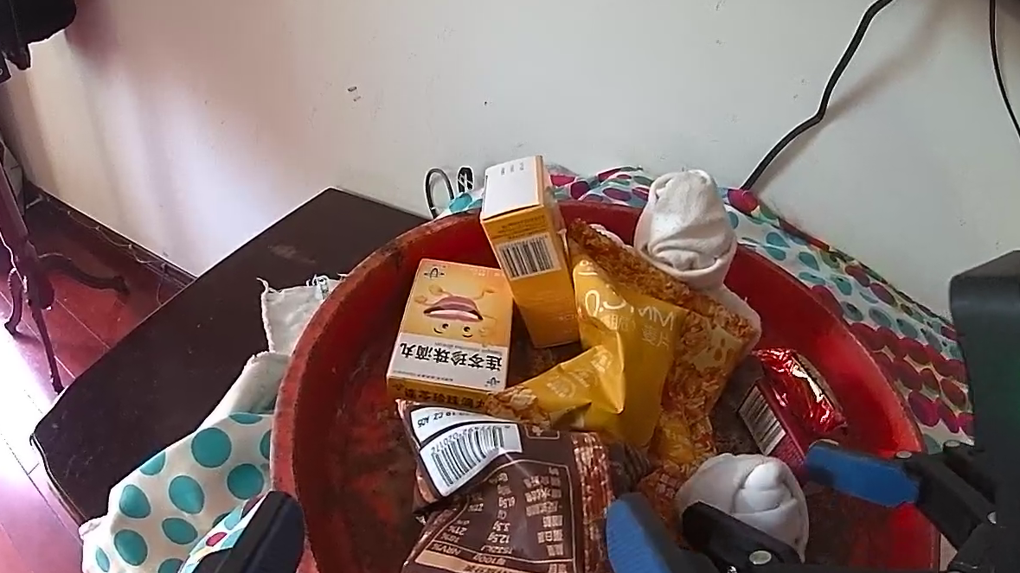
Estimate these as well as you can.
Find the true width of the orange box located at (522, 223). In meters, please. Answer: Approximately 0.032 m.
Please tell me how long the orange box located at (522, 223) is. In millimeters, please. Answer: 98 mm.
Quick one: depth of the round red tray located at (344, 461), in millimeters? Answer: About 231 mm.
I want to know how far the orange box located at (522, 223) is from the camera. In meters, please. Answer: Roughly 0.231 m from the viewpoint.
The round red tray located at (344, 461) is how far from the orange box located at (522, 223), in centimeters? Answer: 13.3 cm or so.
